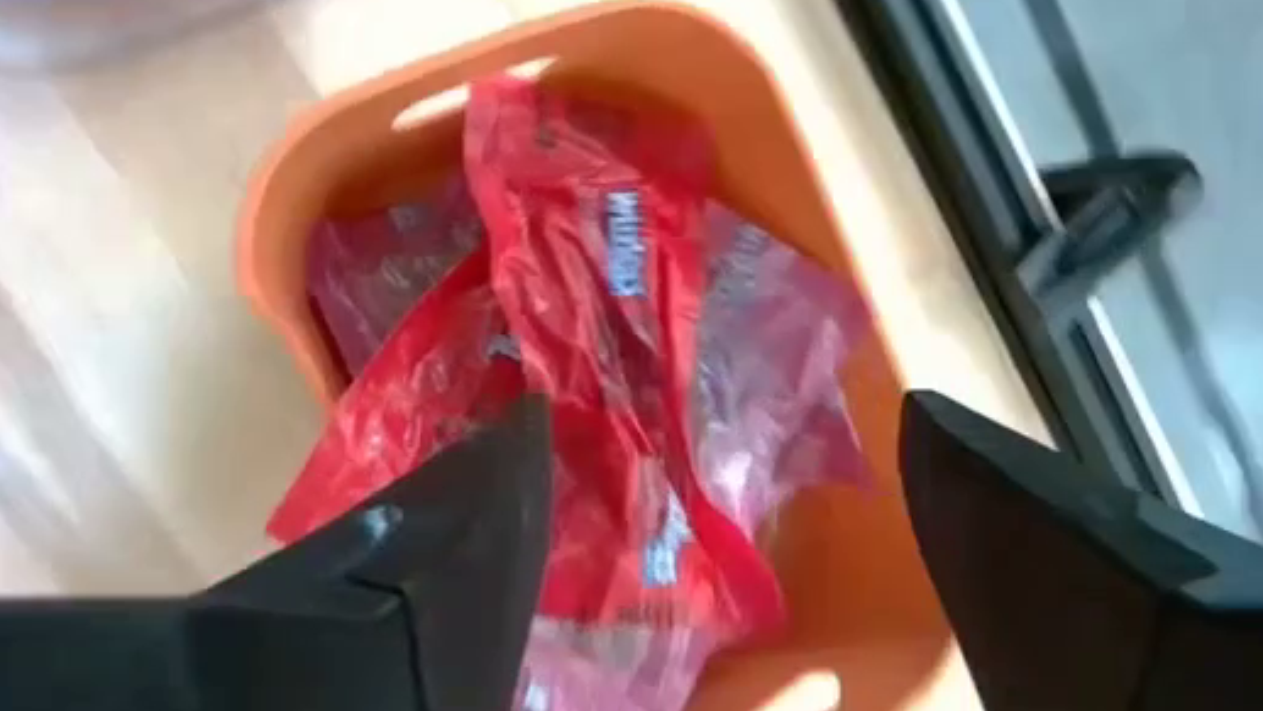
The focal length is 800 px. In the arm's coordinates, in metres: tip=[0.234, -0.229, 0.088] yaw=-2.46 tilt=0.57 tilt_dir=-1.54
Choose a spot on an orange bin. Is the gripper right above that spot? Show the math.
Orange bin: pixel (287, 184)
Where the gripper would land: (638, 413)
Offset right in the image ≈ -0.063 m
Offset up in the image ≈ 0.038 m
Image right, in the arm's axes = (cos(yaw), sin(yaw)) = (cos(-2.46), sin(-2.46)) = (-0.777, -0.630)
Image up, in the arm's axes = (-sin(yaw), cos(yaw)) = (0.630, -0.777)
Move = offset right * image right + offset up * image up = -0.063 * (-0.777, -0.630) + 0.038 * (0.630, -0.777) = (0.073, 0.010) m
Goal = tip + move = (0.234, -0.229) + (0.073, 0.010) = (0.307, -0.219) m
Distance to move = sqrt(0.073^2 + 0.010^2) = 0.074 m
Lined up (within 0.02 m)? 0.074 >= 0.02, so no
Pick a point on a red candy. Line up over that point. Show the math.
Red candy: pixel (604, 377)
Where the gripper would land: (638, 413)
Offset right in the image ≈ -0.007 m
Offset up in the image ≈ 0.007 m
Image right, in the arm's axes = (cos(yaw), sin(yaw)) = (cos(-2.46), sin(-2.46)) = (-0.777, -0.630)
Image up, in the arm's axes = (-sin(yaw), cos(yaw)) = (0.630, -0.777)
Move = offset right * image right + offset up * image up = -0.007 * (-0.777, -0.630) + 0.007 * (0.630, -0.777) = (0.010, -0.001) m
Goal = tip + move = (0.234, -0.229) + (0.010, -0.001) = (0.244, -0.230) m
Distance to move = sqrt(0.010^2 + (-0.001)^2) = 0.010 m
Lined up to begin with (within 0.02 m)? 0.010 < 0.02, so yes
